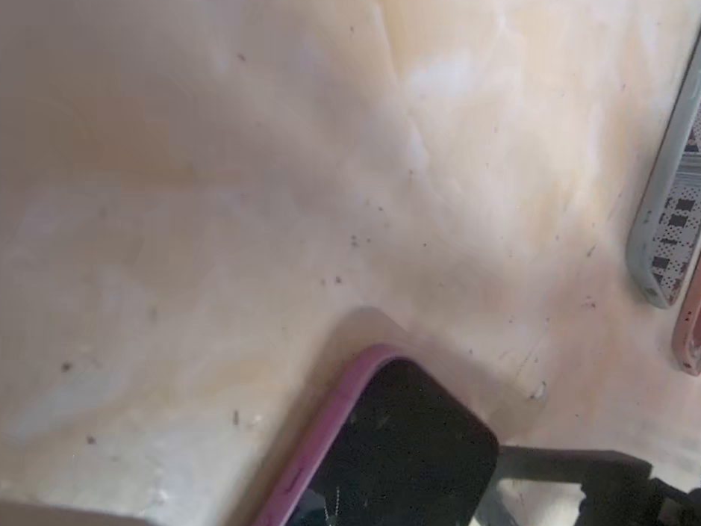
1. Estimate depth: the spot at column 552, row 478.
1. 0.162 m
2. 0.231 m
1. 0.162 m
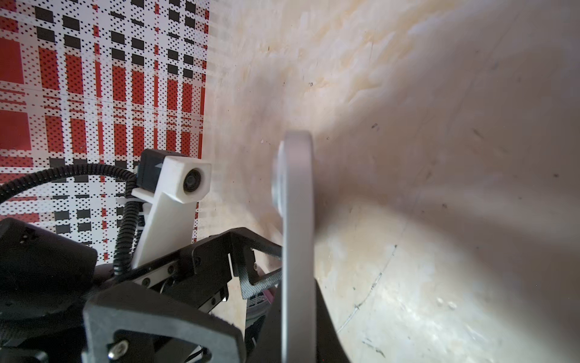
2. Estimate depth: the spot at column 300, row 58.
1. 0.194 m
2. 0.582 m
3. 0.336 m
1. 0.194 m
